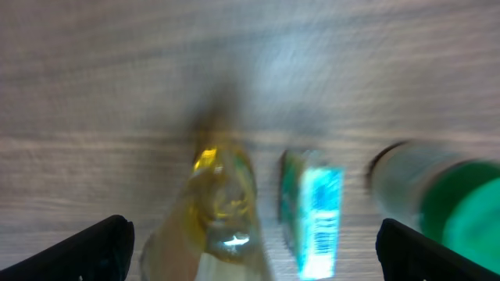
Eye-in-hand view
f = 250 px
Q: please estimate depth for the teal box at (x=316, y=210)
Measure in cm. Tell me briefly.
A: Somewhere near 15 cm.
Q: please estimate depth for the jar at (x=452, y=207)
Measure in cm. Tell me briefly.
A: Somewhere near 13 cm.
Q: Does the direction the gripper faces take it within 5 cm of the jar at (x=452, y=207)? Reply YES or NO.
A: NO.
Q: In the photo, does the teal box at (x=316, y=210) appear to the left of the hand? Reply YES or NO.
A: NO.
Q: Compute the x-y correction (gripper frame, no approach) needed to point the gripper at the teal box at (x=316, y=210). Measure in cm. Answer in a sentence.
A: Move the gripper 4 cm to the right and 3 cm down.
